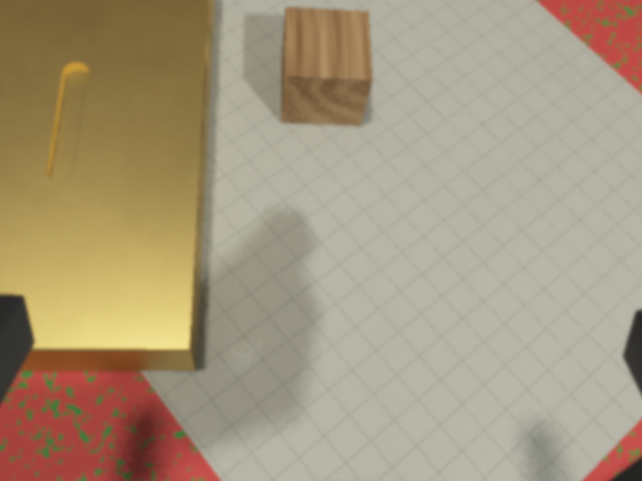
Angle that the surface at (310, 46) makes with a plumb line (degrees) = 90°
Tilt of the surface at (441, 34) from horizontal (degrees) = 0°
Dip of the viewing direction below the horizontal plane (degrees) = 65°
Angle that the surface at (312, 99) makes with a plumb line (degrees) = 0°
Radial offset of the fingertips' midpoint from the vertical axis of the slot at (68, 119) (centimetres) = 12 centimeters
